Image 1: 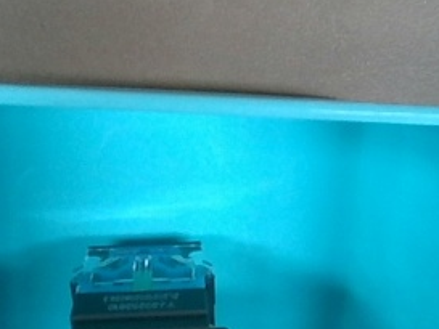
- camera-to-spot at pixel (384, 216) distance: 16.7 cm
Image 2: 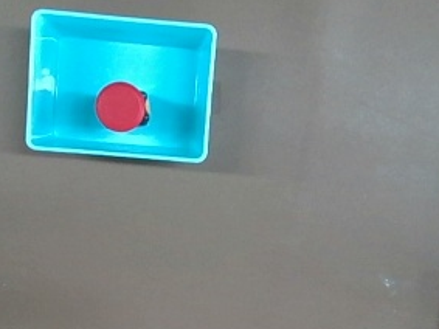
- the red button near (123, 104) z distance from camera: 46.6 cm
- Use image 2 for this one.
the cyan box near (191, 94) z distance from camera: 55.1 cm
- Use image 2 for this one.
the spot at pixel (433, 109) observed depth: 57.3 cm
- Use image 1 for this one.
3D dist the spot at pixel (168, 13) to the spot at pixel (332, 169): 6.5 cm
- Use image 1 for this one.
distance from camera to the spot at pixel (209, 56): 17.6 cm
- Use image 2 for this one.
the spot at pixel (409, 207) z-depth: 57.5 cm
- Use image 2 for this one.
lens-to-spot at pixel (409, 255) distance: 57.7 cm
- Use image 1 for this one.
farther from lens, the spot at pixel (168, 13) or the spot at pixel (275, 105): the spot at pixel (168, 13)
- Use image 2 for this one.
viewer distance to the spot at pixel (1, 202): 53.8 cm
